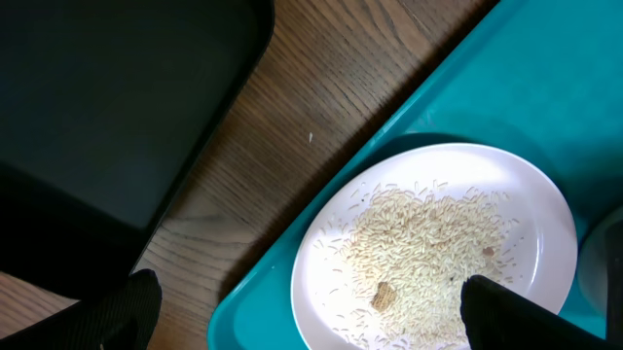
Input: Is the white plate at pixel column 461, row 164 still farther away than 4cm along the line the tool tip is pointing?
Output: yes
Input: Is my end effector aligned on the white plate at pixel column 461, row 164 inside 5cm?
Output: no
